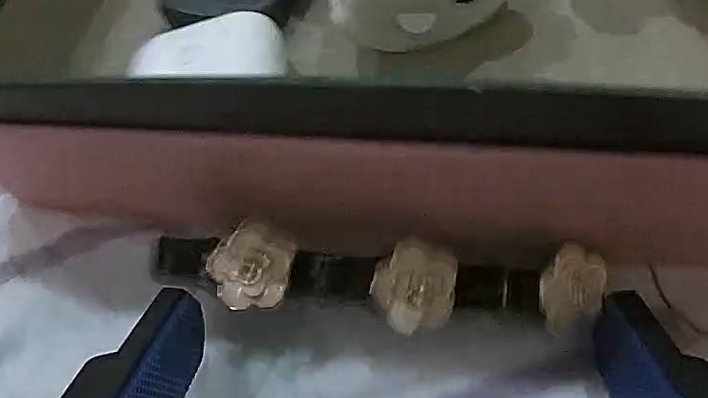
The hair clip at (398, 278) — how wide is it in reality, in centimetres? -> Something like 1.5 cm.
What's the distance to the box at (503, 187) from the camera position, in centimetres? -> It's roughly 9.3 cm from the lens.
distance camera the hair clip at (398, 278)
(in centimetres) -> The hair clip at (398, 278) sits about 10.8 cm away.
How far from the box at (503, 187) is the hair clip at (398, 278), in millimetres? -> 29 mm
